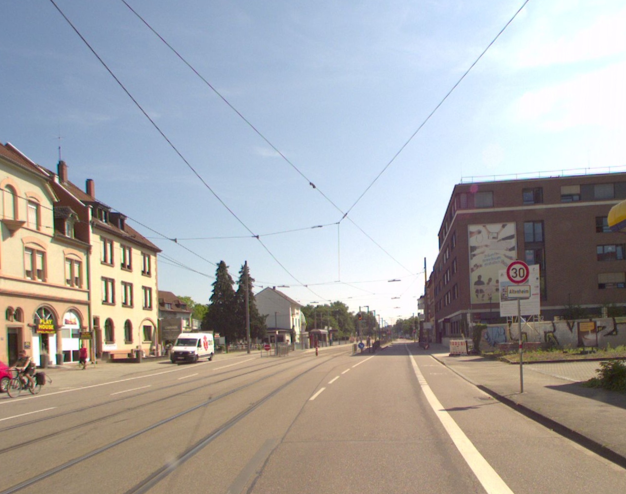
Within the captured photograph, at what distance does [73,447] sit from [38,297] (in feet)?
99.9

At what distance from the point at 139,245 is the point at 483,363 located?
36984 mm

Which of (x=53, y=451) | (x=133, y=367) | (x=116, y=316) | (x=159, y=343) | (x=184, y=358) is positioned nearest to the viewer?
(x=53, y=451)

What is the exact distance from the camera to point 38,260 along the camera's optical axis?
117ft

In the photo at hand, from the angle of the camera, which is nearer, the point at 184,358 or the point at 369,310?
the point at 184,358

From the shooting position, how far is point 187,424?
8975 millimetres

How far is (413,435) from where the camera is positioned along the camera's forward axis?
6.80 meters

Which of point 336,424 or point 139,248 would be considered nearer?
point 336,424

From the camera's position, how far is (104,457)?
21.7 feet

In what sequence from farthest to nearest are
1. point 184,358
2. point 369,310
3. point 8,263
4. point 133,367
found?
point 369,310 → point 184,358 → point 133,367 → point 8,263

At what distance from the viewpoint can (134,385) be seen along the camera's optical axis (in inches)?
809

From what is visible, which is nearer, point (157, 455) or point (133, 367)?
point (157, 455)

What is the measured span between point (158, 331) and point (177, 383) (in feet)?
109

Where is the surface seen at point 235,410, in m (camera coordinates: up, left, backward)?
(-3.71, 1.74, -10.71)

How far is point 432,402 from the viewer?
1048cm

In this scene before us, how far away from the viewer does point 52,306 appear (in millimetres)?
35854

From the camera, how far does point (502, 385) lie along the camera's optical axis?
12.6 metres

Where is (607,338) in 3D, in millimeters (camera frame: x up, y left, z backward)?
(-4771, -16259, -23380)

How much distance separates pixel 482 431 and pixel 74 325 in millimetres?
37540

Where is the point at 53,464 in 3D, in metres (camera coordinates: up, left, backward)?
(-2.87, 3.39, -6.40)

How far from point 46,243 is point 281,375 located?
2356 cm

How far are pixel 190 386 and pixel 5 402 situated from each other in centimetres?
569

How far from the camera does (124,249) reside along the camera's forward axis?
155 feet
